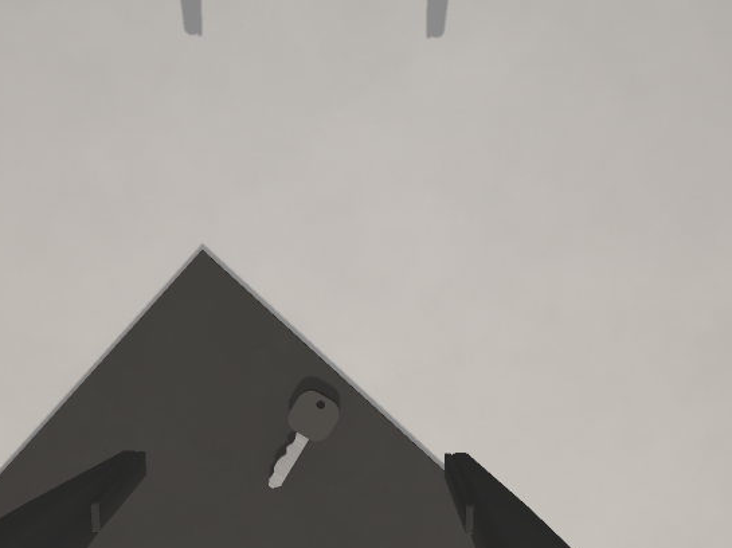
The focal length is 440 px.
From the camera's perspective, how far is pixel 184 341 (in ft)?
0.664

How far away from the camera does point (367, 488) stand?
0.685 ft

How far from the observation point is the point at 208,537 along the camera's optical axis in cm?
20.8

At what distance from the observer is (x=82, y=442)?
20.4 centimetres

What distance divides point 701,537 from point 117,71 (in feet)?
1.144

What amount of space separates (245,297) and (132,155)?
0.083 m

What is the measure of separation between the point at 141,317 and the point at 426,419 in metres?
0.141

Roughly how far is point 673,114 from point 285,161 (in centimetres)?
17.6

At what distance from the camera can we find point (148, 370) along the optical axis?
0.665ft

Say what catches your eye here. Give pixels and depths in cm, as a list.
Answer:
- key (306, 429): 20.3 cm

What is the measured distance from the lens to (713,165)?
20.7 centimetres

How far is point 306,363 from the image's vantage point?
20.5cm

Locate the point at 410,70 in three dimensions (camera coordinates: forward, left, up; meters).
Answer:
(0.201, -0.020, 0.091)

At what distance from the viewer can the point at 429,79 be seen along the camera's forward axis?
201 millimetres

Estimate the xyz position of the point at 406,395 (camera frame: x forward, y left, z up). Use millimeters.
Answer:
(208, -19, -57)
